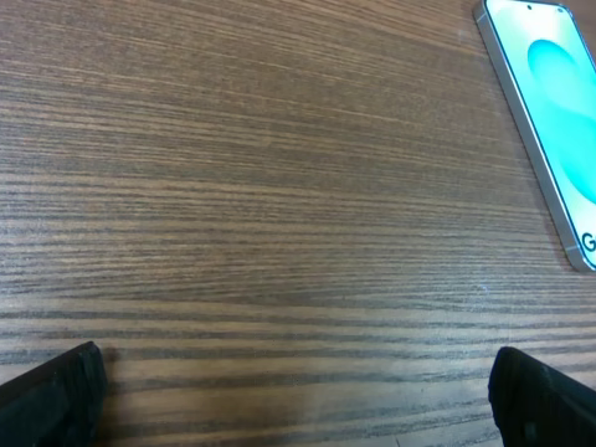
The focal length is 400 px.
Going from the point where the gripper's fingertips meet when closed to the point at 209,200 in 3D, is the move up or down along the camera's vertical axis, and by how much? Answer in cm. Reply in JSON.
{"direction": "up", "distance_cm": 4.1}

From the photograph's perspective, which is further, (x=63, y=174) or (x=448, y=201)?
(x=448, y=201)

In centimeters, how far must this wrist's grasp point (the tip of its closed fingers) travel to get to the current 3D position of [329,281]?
4.2

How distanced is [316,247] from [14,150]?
0.300 feet

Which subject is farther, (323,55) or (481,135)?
(481,135)

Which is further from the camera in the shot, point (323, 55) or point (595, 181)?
point (595, 181)

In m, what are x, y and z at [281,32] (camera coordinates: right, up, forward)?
(-0.006, 0.074, 0.156)

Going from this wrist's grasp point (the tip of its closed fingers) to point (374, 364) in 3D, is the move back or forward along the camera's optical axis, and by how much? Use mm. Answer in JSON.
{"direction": "forward", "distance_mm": 35}

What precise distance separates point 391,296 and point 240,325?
0.178 feet

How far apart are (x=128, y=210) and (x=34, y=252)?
2.6 centimetres

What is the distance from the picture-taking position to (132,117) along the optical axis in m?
0.12

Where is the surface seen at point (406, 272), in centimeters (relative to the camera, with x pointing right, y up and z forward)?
(3.9, -1.8, 14.5)

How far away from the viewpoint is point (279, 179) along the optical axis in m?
0.14

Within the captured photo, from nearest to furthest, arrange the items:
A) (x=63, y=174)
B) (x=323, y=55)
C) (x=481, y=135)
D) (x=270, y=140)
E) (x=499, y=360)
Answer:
(x=499, y=360) → (x=63, y=174) → (x=270, y=140) → (x=323, y=55) → (x=481, y=135)

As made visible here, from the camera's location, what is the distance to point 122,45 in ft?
0.43

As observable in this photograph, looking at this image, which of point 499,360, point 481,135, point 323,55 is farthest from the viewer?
point 481,135

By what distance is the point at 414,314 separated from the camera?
14.1cm

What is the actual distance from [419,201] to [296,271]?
0.06 metres

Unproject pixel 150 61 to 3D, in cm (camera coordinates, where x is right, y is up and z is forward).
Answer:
(-4.8, 5.3, 13.3)

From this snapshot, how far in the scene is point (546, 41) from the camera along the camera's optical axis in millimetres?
210

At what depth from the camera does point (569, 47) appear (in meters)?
0.22

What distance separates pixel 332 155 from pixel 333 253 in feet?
0.12

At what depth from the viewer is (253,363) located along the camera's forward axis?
11.6 centimetres

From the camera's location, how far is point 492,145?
182mm

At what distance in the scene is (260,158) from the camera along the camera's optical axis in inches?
5.38

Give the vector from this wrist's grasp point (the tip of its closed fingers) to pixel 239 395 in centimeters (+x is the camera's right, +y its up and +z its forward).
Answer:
(-1.6, -1.4, 1.7)
